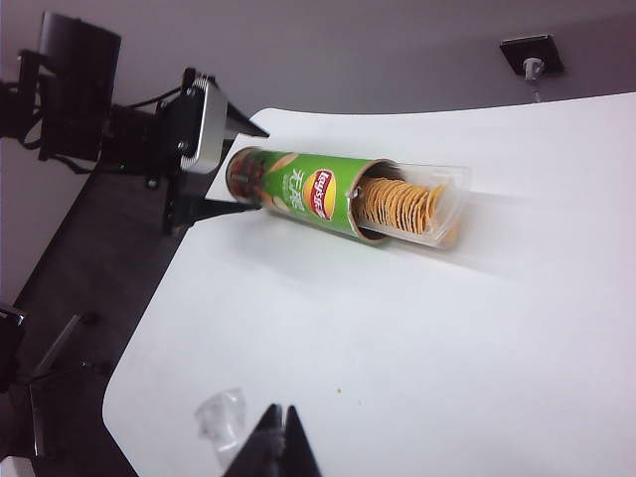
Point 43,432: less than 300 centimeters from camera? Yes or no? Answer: yes
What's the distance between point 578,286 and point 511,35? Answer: 61.6 centimeters
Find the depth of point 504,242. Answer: 32.5 centimeters
